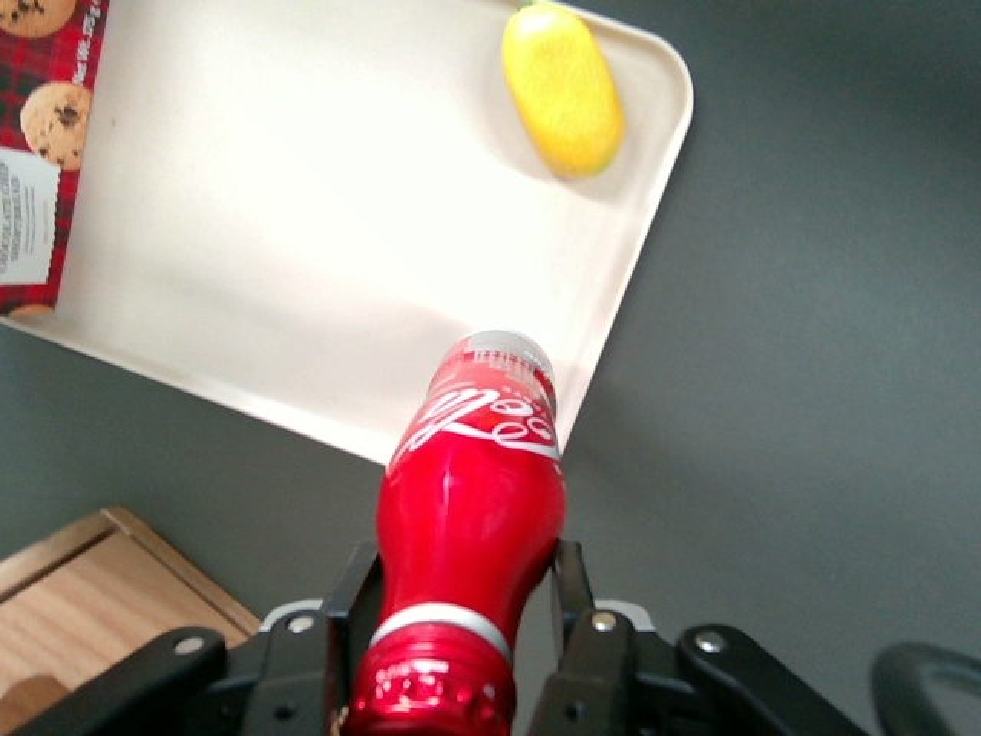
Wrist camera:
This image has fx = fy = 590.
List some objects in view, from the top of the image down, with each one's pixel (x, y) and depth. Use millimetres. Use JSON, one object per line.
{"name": "red cookie package", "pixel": [49, 49], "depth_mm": 312}
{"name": "yellow mango", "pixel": [558, 78], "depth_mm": 271}
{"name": "white tray", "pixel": [287, 215], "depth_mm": 344}
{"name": "wooden box", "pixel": [74, 603], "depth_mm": 321}

